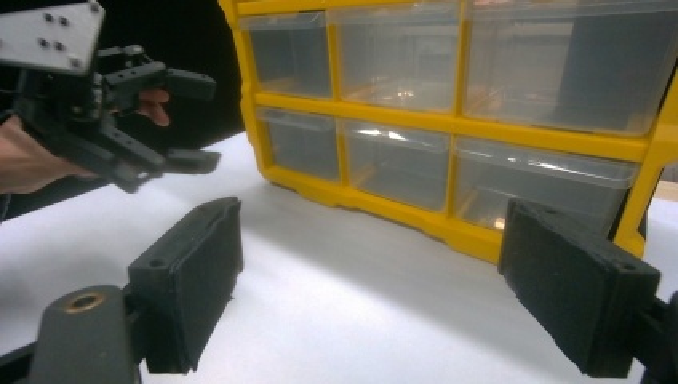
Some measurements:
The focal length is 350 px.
estimated depth of the organizer @ column 448, row 120: 26.9 cm
Distance (pixel column 568, row 128, pixel column 581, row 319): 19.4 cm
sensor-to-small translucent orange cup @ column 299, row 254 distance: no small translucent orange cup in this image
